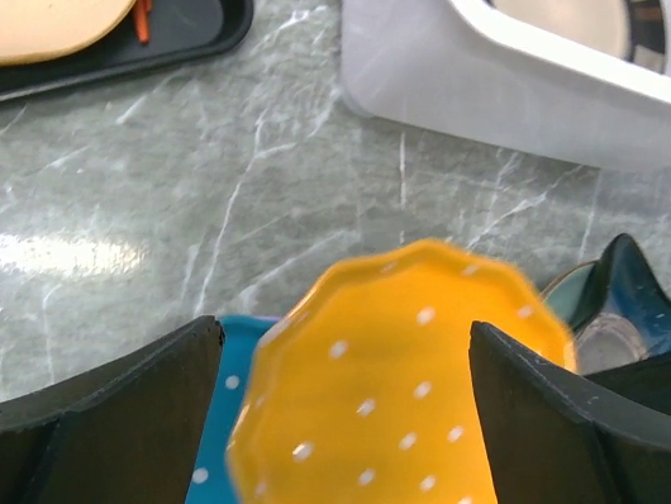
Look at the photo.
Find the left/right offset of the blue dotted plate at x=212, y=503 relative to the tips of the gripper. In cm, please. Measured sideways from the fingers, the position of the blue dotted plate at x=212, y=503 is 8.0 cm left.
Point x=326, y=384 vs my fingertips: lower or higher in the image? Point x=326, y=384 is lower in the image.
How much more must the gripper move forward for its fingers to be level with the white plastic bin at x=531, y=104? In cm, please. Depth-wise, along the approach, the white plastic bin at x=531, y=104 lies in front of the fingers by 17.9 cm.
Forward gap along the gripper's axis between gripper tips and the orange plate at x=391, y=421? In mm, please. The forward offset of the orange plate at x=391, y=421 from the gripper's fingertips along the gripper's pointing direction is 24 mm.
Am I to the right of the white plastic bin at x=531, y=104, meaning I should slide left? no
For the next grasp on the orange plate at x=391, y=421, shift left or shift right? To grasp the orange plate at x=391, y=421, the jaws have to slide right.
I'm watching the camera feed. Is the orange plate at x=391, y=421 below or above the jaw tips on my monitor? The orange plate at x=391, y=421 appears below the jaw tips in the image.
